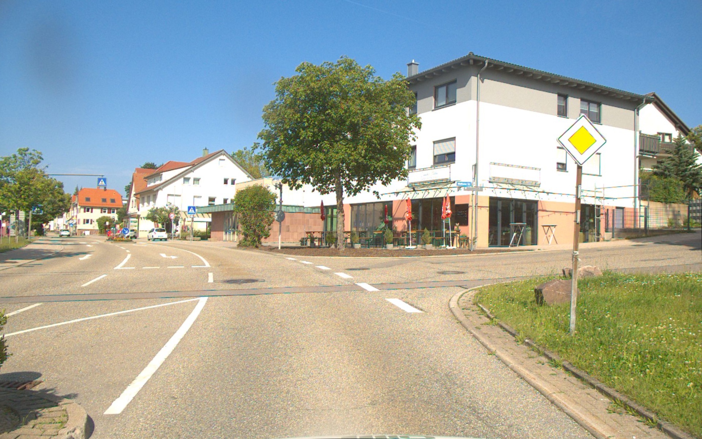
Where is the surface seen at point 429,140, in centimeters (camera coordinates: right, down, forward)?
(394, -387, 3189)

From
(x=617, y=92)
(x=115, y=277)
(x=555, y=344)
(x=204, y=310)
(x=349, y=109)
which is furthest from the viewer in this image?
(x=617, y=92)

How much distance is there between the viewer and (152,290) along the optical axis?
44.6 ft

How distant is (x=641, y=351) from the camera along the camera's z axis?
574 cm

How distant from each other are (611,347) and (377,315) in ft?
14.5

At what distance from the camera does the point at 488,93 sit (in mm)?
29787

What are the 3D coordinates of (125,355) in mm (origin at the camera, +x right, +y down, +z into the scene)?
(-2693, 1546, 6874)

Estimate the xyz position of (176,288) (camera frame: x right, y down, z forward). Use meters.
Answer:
(-4.31, 1.64, 14.08)

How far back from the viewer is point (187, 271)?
1899 centimetres

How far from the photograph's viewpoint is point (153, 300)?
39.4 ft

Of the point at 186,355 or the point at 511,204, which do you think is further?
the point at 511,204

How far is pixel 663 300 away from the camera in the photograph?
8827mm

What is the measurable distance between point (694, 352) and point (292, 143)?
2173cm

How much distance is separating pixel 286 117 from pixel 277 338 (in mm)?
17577

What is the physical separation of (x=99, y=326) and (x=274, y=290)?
509cm

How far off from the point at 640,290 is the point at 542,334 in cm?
400

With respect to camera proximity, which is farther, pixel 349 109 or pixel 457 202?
pixel 457 202

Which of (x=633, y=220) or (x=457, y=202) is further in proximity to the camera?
(x=633, y=220)

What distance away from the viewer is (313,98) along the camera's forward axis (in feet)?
82.3

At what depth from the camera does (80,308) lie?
35.6 ft

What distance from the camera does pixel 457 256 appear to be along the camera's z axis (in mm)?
23435

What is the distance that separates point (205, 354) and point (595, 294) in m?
6.89

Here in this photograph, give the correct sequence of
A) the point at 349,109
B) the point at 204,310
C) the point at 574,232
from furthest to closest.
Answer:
the point at 574,232, the point at 349,109, the point at 204,310
